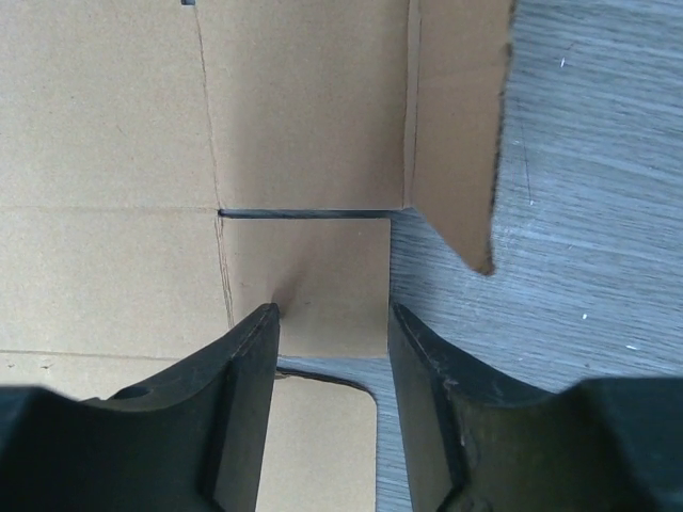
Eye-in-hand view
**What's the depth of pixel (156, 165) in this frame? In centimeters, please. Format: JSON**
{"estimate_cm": 13.8}

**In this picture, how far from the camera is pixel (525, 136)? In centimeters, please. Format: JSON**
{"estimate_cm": 12.4}

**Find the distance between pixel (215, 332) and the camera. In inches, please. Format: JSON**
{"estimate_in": 6.3}

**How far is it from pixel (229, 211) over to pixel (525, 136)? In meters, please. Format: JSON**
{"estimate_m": 0.096}

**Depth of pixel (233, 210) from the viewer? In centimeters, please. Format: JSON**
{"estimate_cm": 14.1}

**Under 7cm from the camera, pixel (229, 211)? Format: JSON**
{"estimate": false}

